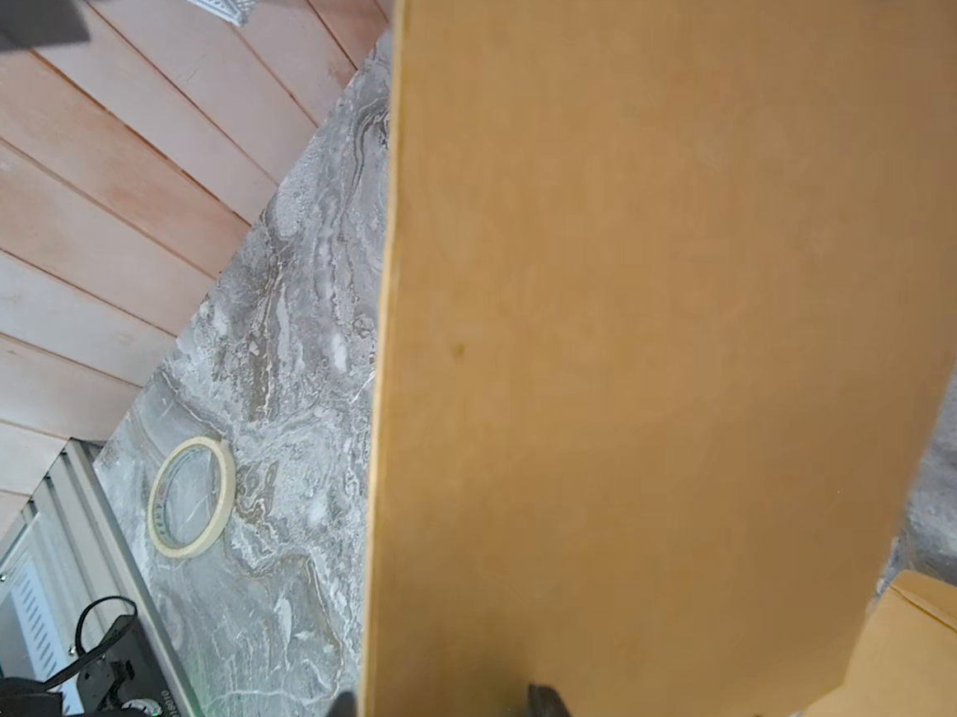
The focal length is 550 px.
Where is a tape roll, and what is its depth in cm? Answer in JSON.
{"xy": [211, 444], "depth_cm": 44.8}
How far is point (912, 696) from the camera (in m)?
0.218
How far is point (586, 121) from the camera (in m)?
0.072
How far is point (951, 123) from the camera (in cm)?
12.0
